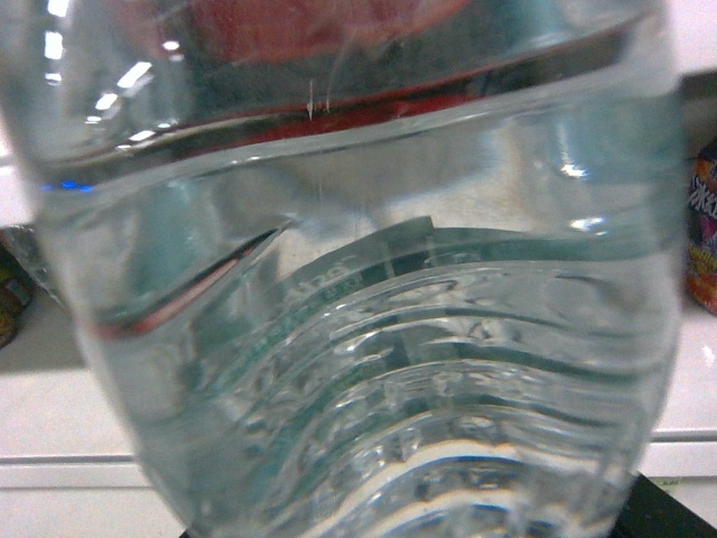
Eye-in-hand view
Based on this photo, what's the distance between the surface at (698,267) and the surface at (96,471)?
That's roughly 60 cm.
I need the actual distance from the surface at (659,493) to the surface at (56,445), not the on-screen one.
Straight line: 55 cm.
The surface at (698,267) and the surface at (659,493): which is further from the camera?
The surface at (698,267) is the more distant one.
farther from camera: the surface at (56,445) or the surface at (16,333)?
Farther: the surface at (16,333)
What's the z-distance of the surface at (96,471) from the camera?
That's 43 cm.
